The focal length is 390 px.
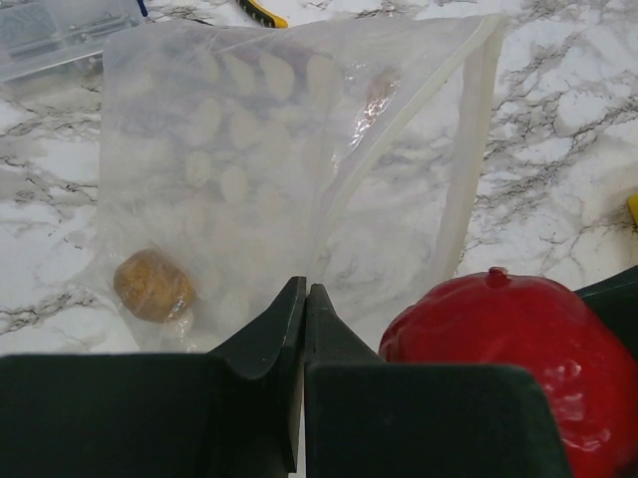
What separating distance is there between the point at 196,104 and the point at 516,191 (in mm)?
334

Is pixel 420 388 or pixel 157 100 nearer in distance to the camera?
pixel 420 388

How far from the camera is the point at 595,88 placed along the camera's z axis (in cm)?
44.8

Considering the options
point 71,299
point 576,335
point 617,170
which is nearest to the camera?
point 576,335

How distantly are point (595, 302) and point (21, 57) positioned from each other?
427mm

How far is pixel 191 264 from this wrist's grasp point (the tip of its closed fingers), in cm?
22.1

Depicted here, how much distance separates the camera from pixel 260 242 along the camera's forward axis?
13.63 inches

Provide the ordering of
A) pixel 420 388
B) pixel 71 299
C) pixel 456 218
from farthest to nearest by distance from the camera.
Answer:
pixel 456 218 → pixel 71 299 → pixel 420 388

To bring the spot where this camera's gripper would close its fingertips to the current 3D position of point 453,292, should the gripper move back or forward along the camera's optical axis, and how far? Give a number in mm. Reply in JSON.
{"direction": "back", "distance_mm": 36}

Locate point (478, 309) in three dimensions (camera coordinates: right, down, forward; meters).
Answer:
(0.042, 0.017, 0.103)

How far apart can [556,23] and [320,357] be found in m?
0.543

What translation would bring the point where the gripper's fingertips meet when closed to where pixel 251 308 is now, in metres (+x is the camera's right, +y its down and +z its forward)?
(-0.055, 0.038, 0.197)

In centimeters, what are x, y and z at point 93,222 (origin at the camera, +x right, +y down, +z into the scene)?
(-20.1, -1.9, 34.1)

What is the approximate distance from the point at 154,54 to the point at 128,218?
0.149 meters

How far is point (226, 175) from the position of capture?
344mm

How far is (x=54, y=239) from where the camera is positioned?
0.334 metres

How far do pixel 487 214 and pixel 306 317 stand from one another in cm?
35.0

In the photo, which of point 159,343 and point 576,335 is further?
point 159,343

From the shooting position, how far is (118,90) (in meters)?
0.346

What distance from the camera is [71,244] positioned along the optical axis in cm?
33.5

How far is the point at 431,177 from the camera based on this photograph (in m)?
0.399

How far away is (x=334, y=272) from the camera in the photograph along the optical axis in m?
0.370

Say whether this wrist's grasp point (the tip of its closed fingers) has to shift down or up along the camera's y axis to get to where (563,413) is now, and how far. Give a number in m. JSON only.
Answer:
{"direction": "down", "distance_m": 0.019}

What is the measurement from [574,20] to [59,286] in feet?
2.022

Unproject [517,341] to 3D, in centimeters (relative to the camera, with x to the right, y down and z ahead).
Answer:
(4.7, 2.3, 9.4)

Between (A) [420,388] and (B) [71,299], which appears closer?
(A) [420,388]

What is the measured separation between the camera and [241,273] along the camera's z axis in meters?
0.345
